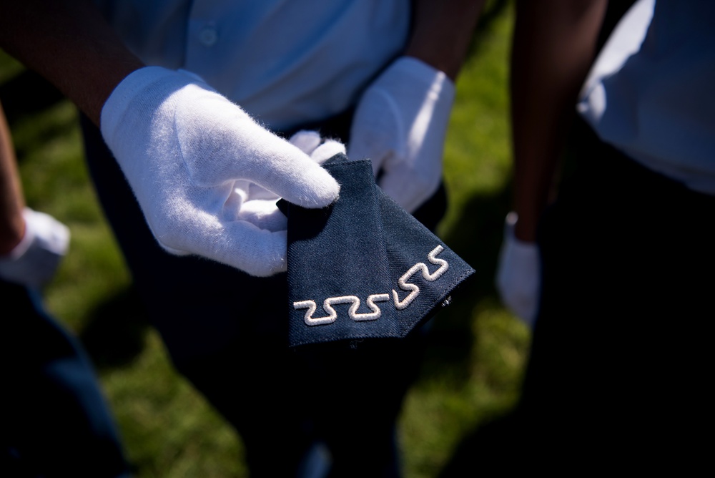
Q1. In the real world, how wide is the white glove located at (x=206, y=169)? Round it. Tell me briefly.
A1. Approximately 4 in.

